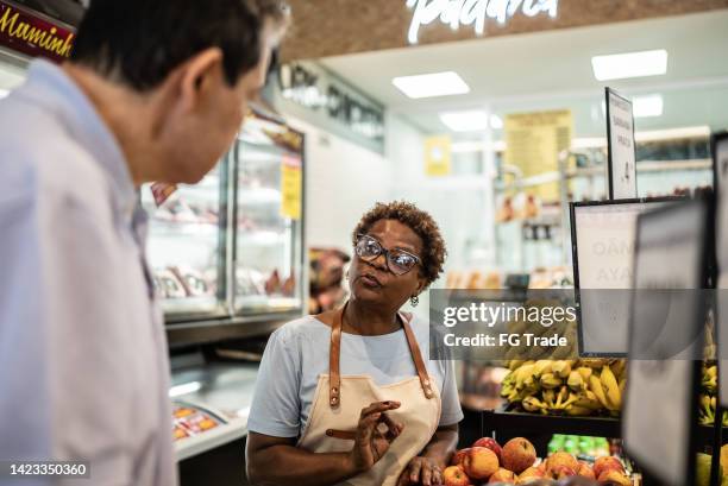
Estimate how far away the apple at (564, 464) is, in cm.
193.3
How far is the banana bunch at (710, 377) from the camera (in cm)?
213.5
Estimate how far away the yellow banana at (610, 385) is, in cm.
212.1
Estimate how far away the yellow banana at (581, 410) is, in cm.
214.5
